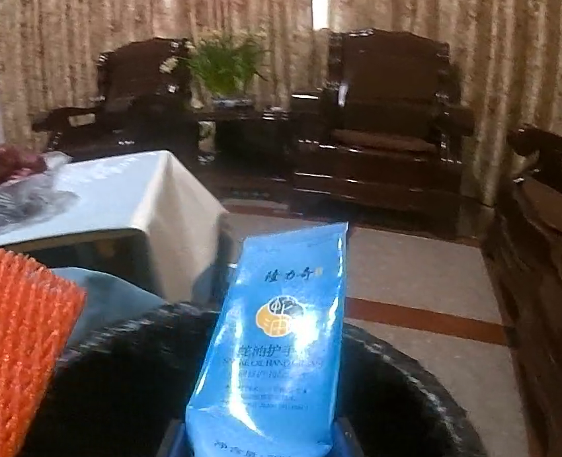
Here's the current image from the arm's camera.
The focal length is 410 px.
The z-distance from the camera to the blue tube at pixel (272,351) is 5 in.
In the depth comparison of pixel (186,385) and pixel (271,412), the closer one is pixel (271,412).
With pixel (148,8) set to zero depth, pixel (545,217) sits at -57 in.
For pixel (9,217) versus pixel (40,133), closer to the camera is pixel (9,217).
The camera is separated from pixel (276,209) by 81 in.
